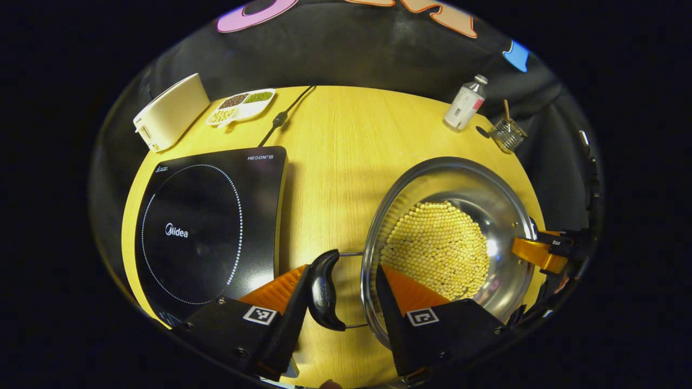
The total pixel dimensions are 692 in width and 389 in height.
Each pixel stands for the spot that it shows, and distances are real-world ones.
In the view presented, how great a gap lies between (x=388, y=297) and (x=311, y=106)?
37.9cm

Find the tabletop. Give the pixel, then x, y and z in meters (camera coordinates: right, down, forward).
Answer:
[335,140], at (-0.018, -0.107, 0.266)

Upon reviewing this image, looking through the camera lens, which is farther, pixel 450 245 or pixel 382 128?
pixel 382 128

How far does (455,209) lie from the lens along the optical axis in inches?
8.54

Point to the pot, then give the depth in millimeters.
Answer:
(448,243), 198 millimeters

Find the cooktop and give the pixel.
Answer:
[205, 227]

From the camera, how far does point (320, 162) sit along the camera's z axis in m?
0.243

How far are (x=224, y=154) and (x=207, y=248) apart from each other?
0.137 m

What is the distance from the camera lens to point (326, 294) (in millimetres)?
107

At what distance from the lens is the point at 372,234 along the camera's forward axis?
133mm

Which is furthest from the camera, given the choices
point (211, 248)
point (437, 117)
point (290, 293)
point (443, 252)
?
point (437, 117)

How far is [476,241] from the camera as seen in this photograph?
0.198m

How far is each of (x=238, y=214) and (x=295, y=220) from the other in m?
0.071

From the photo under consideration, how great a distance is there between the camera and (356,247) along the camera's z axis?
0.193 metres

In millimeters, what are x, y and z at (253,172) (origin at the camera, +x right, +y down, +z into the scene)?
(-104, -34, 173)

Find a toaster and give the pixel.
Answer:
(167, 111)

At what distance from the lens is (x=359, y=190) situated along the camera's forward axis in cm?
22.7

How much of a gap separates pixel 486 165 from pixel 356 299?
1.279 ft

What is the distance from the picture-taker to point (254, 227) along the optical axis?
146 mm

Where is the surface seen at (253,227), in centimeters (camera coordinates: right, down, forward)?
(-8.8, 3.1, 14.6)

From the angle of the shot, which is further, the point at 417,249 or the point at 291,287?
the point at 417,249
